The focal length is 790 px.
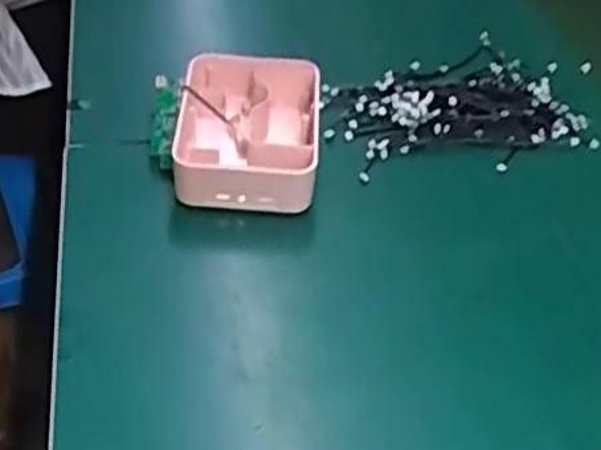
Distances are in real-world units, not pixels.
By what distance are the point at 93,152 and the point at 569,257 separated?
344 millimetres

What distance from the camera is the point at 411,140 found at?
61.3 cm

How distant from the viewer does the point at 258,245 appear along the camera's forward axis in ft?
1.774

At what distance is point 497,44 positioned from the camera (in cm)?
71.3

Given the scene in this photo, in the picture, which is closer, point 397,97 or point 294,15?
point 397,97

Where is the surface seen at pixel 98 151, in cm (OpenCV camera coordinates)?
(-15.0, -5.5, 58.1)

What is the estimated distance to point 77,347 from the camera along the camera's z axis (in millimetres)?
466

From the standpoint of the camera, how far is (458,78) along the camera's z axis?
669mm

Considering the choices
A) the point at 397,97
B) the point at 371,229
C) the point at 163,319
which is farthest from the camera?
the point at 397,97

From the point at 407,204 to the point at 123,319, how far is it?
0.711 ft

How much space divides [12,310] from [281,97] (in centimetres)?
83.4

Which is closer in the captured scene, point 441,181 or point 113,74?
point 441,181

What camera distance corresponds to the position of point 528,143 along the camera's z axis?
62.6cm

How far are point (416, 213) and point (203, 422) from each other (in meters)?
0.221

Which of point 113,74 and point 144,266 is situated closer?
point 144,266

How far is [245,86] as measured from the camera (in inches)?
23.87

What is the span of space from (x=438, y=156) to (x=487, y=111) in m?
0.063

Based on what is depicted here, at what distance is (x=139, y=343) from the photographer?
47.6cm

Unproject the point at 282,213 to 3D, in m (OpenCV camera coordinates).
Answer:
(-0.013, -0.008, 0.553)

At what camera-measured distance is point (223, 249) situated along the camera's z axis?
21.21 inches

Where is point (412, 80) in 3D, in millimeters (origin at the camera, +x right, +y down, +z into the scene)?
(91, -118, 657)

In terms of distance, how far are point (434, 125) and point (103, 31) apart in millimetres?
446

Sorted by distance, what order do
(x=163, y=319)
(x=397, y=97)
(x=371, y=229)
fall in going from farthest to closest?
1. (x=397, y=97)
2. (x=371, y=229)
3. (x=163, y=319)
